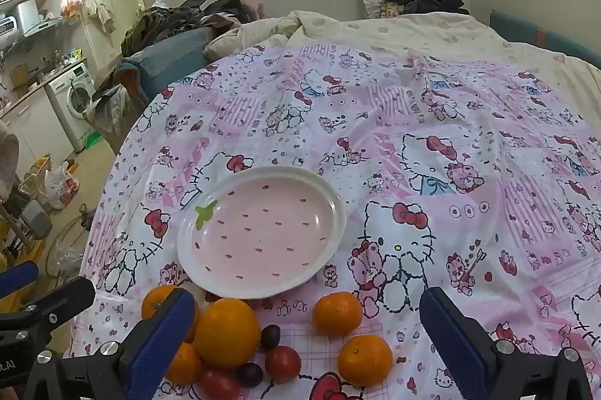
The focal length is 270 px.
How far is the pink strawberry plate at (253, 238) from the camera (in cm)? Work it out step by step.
Actual size: about 19.6 cm
Edge pixels: (180, 262), (340, 201)
Apparent size = sqrt((340 - 180)^2 + (262 - 201)^2) = 171 px
Distance = focal length * actual size / apparent size = 270 * 19.6 / 171 = 30.9 cm
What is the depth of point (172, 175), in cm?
40.5
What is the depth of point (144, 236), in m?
0.309
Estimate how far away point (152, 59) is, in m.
0.458
